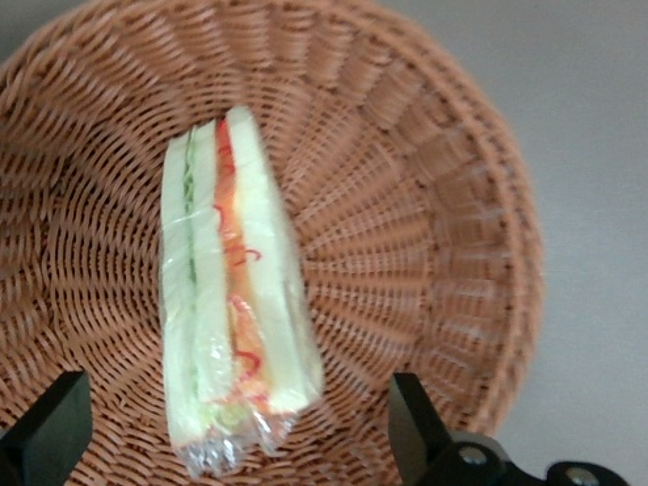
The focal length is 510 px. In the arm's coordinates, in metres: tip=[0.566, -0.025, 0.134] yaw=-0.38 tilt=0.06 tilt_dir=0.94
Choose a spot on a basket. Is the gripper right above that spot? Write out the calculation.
Basket: pixel (28, 237)
Spot straight below the gripper: (245, 366)
Offset right in the image ≈ -0.122 m
Offset up in the image ≈ 0.032 m
Image right, in the arm's axes = (cos(yaw), sin(yaw)) = (cos(-0.38), sin(-0.38)) = (0.929, -0.371)
Image up, in the arm's axes = (-sin(yaw), cos(yaw)) = (0.371, 0.929)
Move = offset right · image right + offset up · image up = -0.122 · (0.929, -0.371) + 0.032 · (0.371, 0.929) = (-0.101, 0.075) m
New position = tip + move = (0.566, -0.025) + (-0.101, 0.075) = (0.465, 0.050) m
Length of the move = √((-0.101)² + 0.075²) = 0.126 m
Lined up (within 0.02 m)? 0.126 ≥ 0.02, so no
